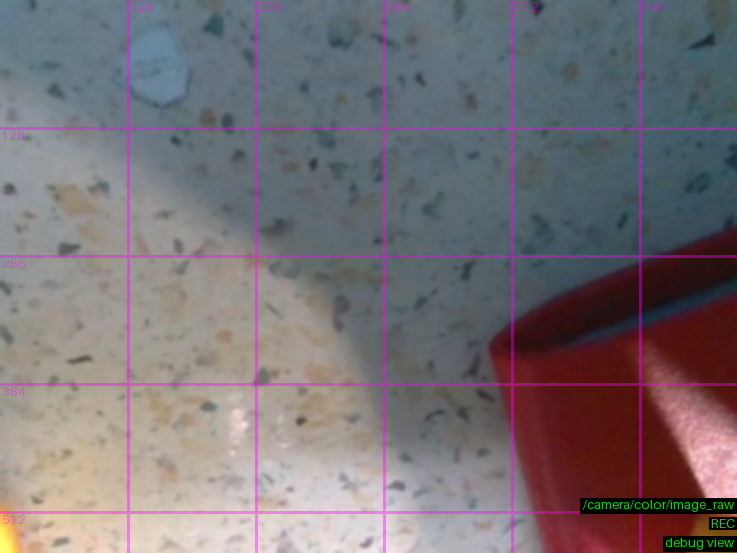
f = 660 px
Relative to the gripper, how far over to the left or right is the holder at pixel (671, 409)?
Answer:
right 4.2 centimeters
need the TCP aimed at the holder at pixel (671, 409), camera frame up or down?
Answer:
up
